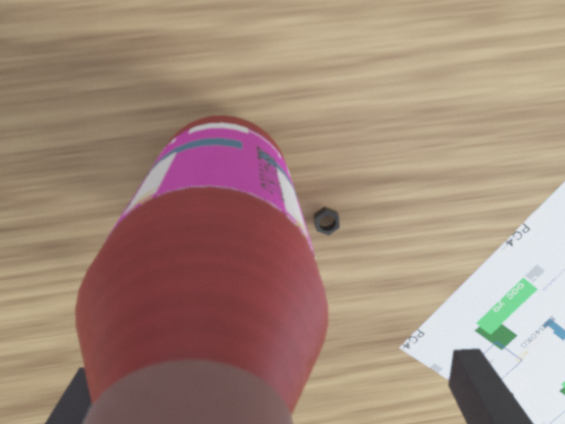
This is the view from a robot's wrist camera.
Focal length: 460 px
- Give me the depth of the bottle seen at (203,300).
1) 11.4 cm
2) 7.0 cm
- 2
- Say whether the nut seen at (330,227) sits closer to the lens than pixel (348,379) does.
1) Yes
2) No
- 1
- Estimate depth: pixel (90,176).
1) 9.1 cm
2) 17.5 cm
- 2
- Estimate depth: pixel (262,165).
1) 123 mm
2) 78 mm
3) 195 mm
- 1
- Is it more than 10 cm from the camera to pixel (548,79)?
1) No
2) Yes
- 2
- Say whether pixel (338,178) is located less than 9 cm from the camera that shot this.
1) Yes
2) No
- 2
